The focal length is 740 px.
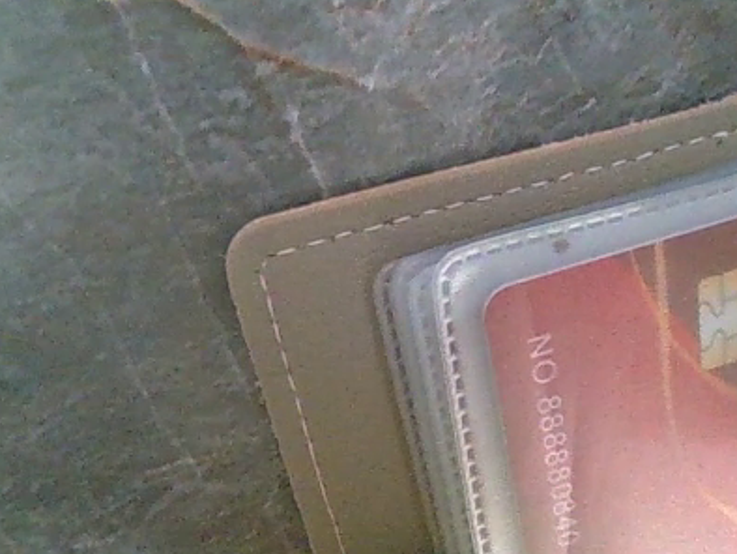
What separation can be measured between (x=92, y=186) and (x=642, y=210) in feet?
0.18

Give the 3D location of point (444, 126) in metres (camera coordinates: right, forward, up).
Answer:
(0.008, 0.079, 0.016)

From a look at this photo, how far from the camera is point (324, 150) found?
0.252ft

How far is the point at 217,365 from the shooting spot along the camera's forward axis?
80 millimetres

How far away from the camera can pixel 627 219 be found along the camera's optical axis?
2.88 inches

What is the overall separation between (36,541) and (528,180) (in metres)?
0.07

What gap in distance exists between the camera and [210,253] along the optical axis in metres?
0.08

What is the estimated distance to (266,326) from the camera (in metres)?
0.08

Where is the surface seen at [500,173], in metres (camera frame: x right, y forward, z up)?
(0.014, 0.081, 0.011)

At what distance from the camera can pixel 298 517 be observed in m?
0.09

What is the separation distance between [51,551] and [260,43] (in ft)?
0.19

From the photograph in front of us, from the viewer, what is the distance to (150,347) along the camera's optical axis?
0.08 m

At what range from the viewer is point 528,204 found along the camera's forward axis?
0.08 m

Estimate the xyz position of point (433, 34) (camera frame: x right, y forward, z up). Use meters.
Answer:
(0.007, 0.076, 0.024)

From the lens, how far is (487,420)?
0.07m

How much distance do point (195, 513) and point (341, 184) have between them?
0.135 feet

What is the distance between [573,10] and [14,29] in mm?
55
